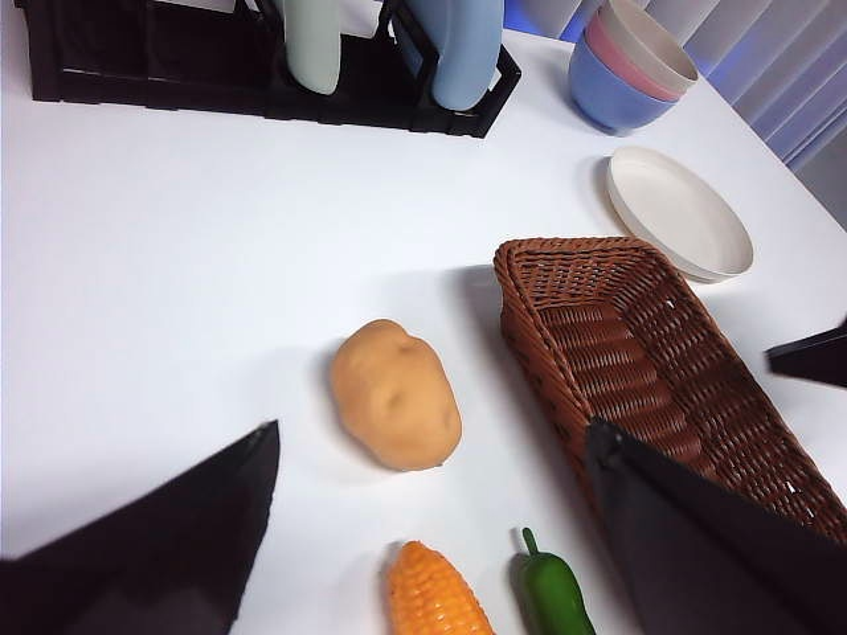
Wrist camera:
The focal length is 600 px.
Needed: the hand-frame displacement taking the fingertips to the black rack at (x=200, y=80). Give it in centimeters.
left: 18.3, then up: 8.1, then forward: 39.4
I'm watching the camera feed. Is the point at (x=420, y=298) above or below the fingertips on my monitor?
above
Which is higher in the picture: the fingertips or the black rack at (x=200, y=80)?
the black rack at (x=200, y=80)
